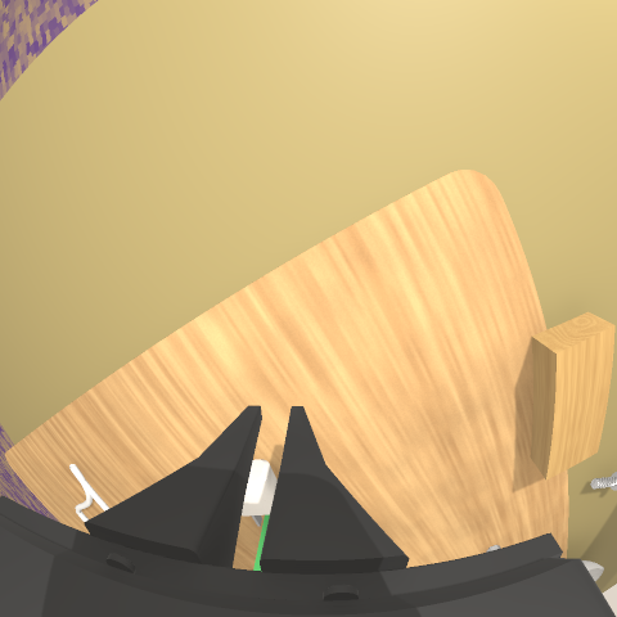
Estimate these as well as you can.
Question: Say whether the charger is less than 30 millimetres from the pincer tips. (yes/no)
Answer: no

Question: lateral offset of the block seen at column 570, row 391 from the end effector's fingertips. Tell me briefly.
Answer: 125 millimetres to the right, approximately.

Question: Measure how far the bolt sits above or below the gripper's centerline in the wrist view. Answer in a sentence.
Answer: It's 101 millimetres down.

